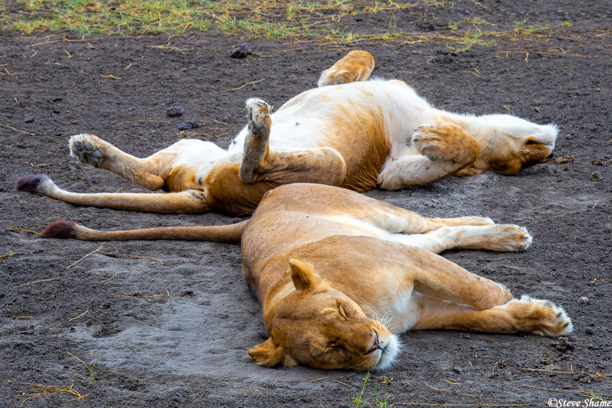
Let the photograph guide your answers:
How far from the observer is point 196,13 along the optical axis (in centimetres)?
1992

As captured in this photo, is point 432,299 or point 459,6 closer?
point 432,299

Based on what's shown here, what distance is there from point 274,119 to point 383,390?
6.03 meters

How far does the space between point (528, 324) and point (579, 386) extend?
107cm

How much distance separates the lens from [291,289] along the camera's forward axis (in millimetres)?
6508

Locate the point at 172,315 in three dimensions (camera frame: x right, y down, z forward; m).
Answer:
(-0.80, 0.66, 7.38)

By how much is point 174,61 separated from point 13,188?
609 centimetres

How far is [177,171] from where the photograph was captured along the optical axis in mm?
10992

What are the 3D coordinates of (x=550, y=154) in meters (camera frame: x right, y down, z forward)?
(2.31, -0.47, 11.63)

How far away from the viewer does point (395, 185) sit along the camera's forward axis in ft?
37.0

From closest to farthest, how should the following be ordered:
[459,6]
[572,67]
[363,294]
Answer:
[363,294]
[572,67]
[459,6]

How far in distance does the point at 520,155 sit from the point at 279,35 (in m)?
7.30

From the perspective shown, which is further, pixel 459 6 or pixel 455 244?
pixel 459 6

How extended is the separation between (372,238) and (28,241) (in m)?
2.99

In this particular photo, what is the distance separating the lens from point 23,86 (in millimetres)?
14836

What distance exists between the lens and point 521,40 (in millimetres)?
17637

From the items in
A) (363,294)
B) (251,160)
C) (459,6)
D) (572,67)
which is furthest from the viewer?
(459,6)

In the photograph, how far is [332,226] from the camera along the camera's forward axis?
7.95 m

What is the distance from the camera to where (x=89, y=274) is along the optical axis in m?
8.15

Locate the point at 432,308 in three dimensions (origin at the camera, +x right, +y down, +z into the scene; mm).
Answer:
(717, 594, 7024)

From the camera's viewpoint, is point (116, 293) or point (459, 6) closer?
point (116, 293)

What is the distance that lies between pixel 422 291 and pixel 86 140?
15.3 feet

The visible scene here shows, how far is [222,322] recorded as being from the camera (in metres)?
7.26
